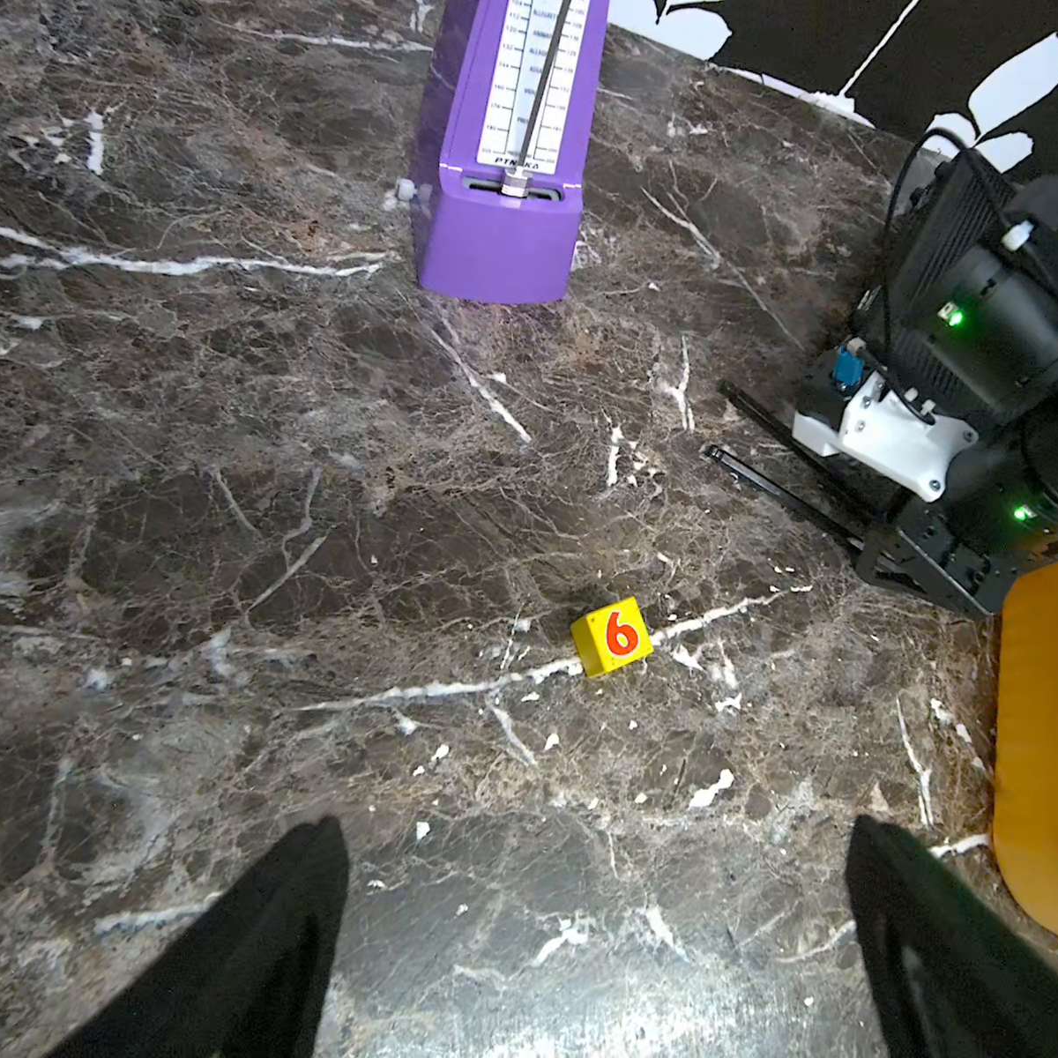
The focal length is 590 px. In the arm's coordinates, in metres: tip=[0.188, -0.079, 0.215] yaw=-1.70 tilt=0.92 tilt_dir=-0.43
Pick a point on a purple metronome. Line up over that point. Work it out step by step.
Purple metronome: pixel (505, 156)
Where the gripper would land: (449, 803)
Gap right in the picture ≈ -0.010 m (measured in the arm's xy plane; from this camera angle, the point appears right of the landing spot)
Gap up in the picture ≈ 0.282 m
Picture right, in the arm's axes = (cos(yaw), sin(yaw)) = (cos(-1.70), sin(-1.70)) = (-0.129, -0.992)
Picture up, in the arm's axes = (-sin(yaw), cos(yaw)) = (0.992, -0.129)
Move = gap right * picture right + gap up * picture up = -0.010 * (-0.129, -0.992) + 0.282 * (0.992, -0.129) = (0.281, -0.026) m
New position = tip + move = (0.188, -0.079) + (0.281, -0.026) = (0.469, -0.105) m
Length of the move = sqrt(0.281^2 + (-0.026)^2) = 0.282 m
Lined up to begin with (within 0.02 m)? 0.282 >= 0.02, so no
